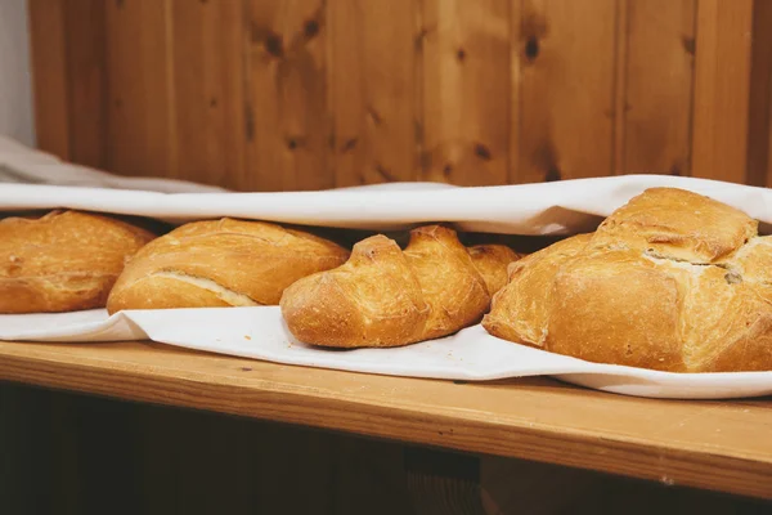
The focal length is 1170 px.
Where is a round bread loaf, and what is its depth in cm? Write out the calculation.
Position in the image: (220, 267)
Opposite edges: (117, 282), (344, 249)
Span in the image = √((344 − 117)² + (282 − 249)²) = 229 px
Real span ≈ 22.0 cm
Distance = focal length × real span ÷ span in the image = 1170 × 22.0 ÷ 229 = 112.4 cm
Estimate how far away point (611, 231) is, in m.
1.000
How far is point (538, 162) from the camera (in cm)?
146.9
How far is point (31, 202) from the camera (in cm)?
126.2
